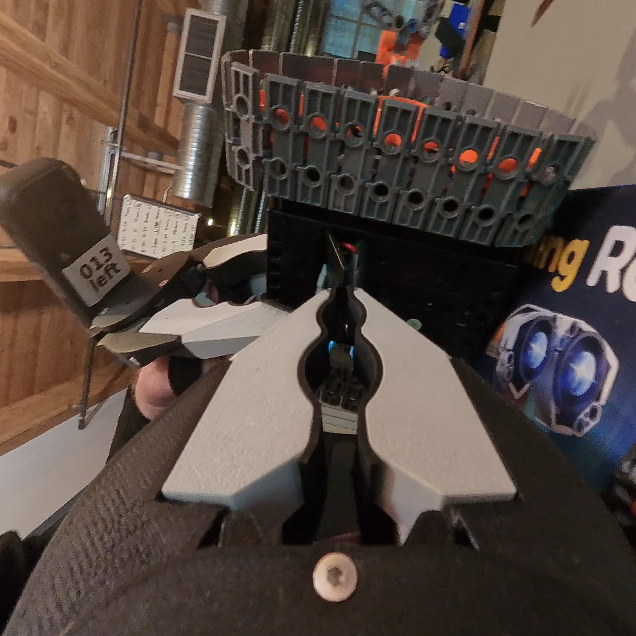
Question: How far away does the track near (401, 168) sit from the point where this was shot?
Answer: Approximately 12.1 centimeters

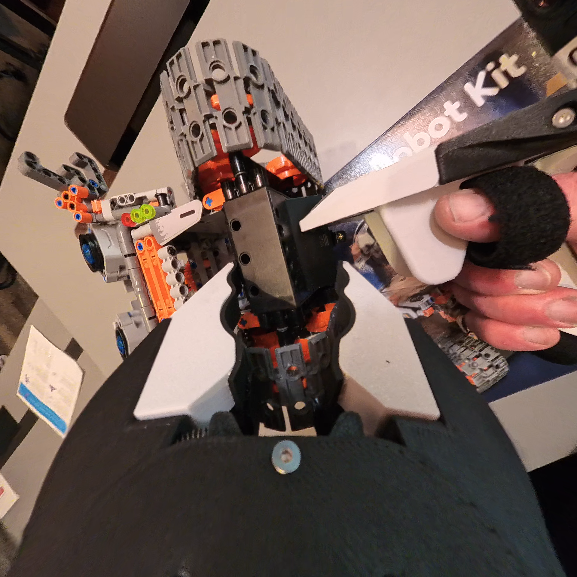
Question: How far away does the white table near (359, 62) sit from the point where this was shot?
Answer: Approximately 22.7 centimeters

